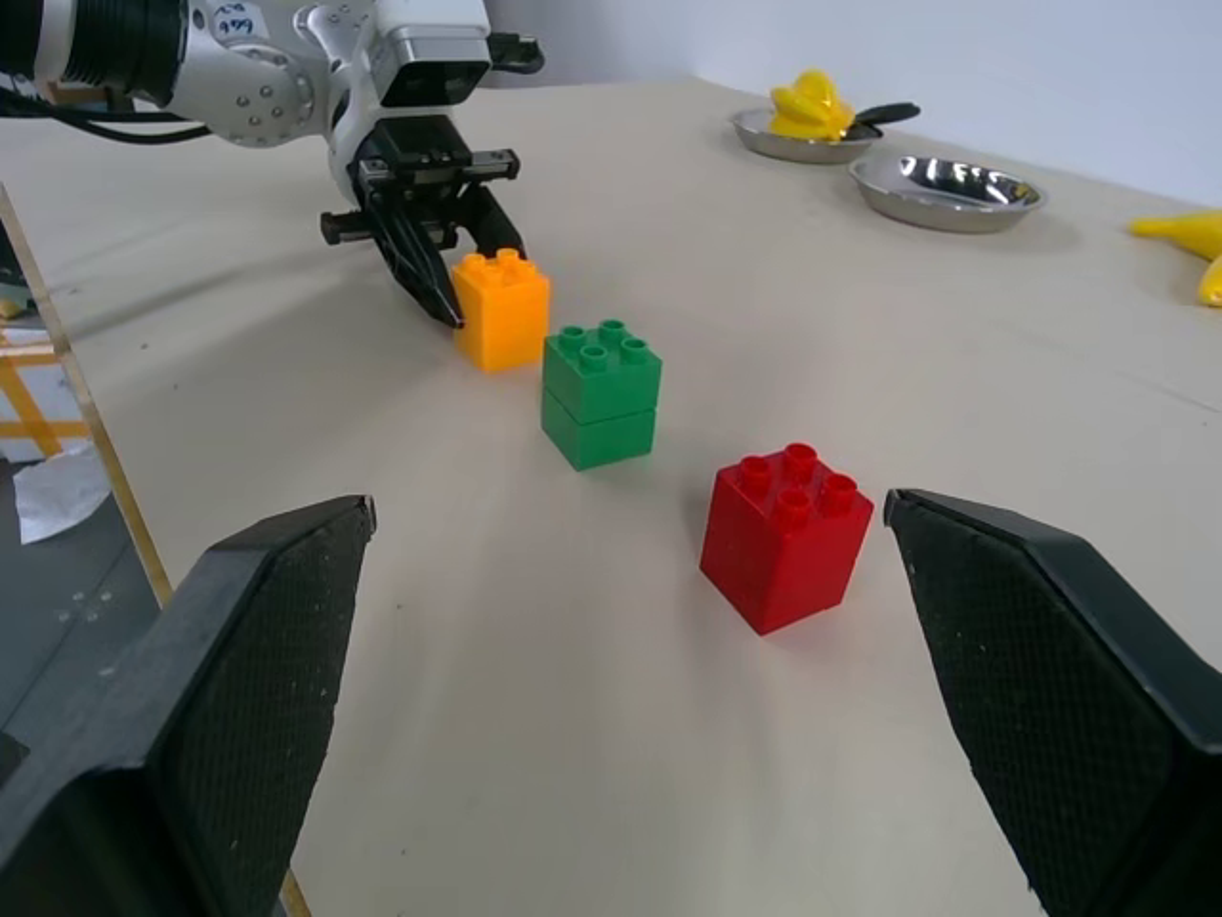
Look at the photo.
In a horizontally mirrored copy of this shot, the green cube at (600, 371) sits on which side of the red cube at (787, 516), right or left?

right

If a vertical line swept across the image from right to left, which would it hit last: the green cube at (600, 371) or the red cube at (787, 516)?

the green cube

